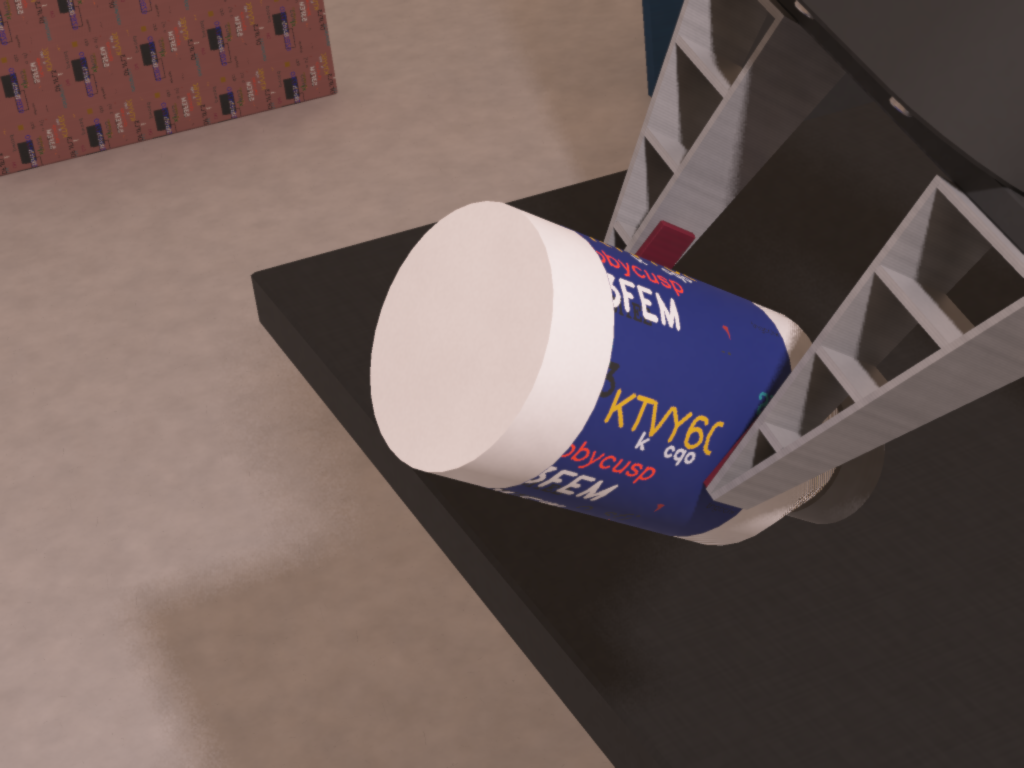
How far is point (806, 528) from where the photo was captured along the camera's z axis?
646 mm

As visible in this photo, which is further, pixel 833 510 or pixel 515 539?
pixel 515 539

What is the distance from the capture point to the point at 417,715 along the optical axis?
1.901 m

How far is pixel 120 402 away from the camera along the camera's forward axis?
2583mm

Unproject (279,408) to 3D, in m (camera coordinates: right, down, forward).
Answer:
(-0.326, 0.034, 2.520)

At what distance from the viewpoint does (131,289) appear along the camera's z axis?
292.1cm

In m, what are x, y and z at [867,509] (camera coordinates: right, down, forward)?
(0.129, 0.046, 0.652)

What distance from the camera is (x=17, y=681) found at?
2024 millimetres

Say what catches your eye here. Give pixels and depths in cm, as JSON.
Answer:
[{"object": "bottle", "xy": [586, 378], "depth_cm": 31.7}]

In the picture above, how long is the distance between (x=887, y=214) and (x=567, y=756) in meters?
1.061

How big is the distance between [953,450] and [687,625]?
14.5cm

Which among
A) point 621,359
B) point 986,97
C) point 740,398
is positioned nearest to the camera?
point 986,97

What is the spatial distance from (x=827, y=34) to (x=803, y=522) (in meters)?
0.331

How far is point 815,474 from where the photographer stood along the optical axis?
337mm

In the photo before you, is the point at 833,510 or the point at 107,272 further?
the point at 107,272

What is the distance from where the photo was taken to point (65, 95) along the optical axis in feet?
11.219

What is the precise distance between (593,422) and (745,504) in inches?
1.63

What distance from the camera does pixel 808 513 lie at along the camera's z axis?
387 mm
